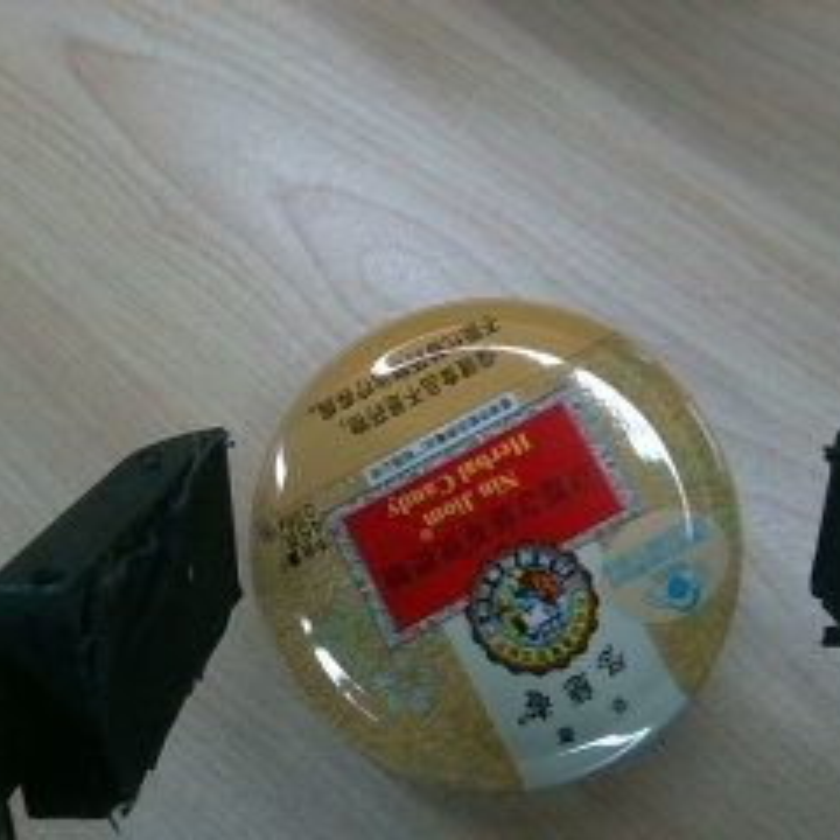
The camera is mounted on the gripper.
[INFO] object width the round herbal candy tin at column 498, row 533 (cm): 7.0
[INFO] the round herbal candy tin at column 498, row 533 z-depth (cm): 11.1
